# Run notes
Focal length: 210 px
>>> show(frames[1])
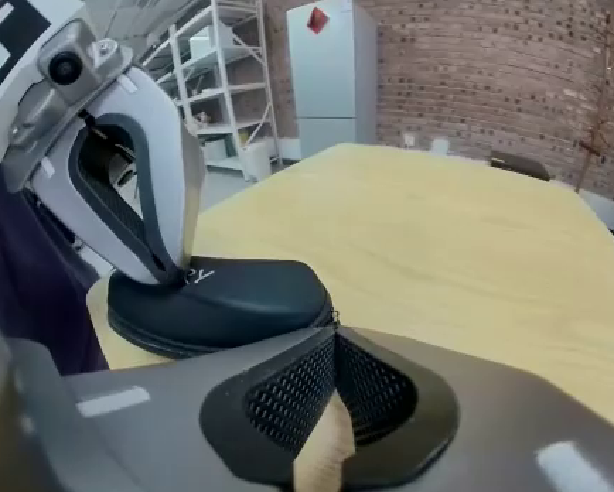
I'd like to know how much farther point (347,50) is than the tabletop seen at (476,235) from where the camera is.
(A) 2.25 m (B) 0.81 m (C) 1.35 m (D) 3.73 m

(B)

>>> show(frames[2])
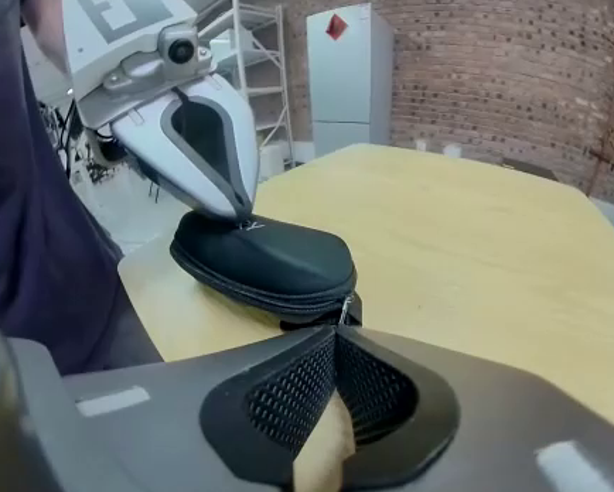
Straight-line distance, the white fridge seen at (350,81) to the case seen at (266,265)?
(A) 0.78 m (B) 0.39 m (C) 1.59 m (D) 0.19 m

(C)

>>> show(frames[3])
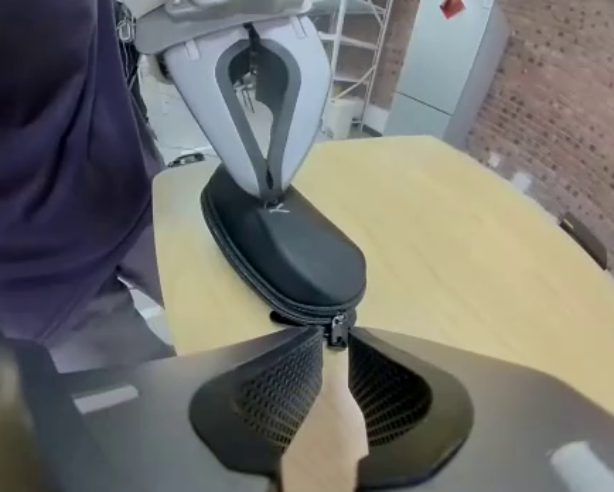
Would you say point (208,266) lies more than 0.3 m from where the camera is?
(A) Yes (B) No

(B)

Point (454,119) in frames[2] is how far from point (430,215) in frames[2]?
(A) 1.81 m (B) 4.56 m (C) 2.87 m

(A)

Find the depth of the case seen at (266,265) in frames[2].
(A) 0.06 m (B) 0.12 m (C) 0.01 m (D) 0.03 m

(B)

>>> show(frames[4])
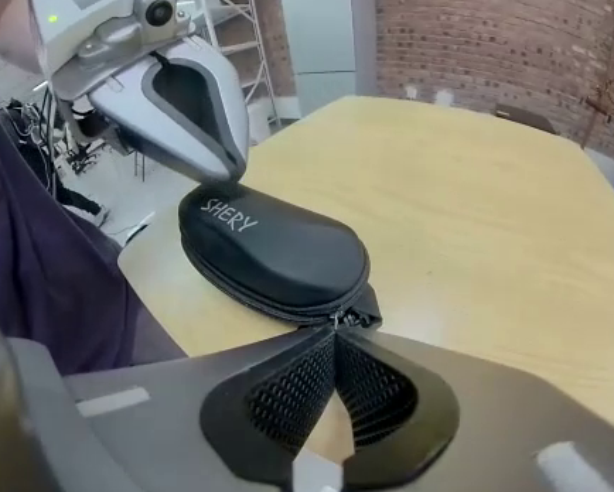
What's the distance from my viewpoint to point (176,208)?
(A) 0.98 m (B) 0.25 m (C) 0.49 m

(B)

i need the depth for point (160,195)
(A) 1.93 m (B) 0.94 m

(A)

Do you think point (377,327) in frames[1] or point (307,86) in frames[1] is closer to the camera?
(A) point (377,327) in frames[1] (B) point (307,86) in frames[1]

(A)

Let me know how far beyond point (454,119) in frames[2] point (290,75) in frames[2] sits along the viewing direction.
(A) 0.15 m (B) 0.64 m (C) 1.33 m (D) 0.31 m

(B)

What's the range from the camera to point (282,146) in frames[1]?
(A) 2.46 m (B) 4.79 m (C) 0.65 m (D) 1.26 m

(A)

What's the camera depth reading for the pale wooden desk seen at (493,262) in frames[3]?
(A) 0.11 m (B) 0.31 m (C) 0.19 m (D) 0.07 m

(C)

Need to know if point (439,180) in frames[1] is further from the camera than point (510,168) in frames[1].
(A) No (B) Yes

(A)

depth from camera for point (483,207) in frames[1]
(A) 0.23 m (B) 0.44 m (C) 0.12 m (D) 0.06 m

(A)

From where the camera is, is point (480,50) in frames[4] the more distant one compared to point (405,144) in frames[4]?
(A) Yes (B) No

(A)

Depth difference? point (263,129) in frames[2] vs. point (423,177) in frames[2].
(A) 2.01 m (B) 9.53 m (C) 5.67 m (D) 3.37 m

(A)

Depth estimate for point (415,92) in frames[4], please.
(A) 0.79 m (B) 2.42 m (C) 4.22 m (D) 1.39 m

(D)

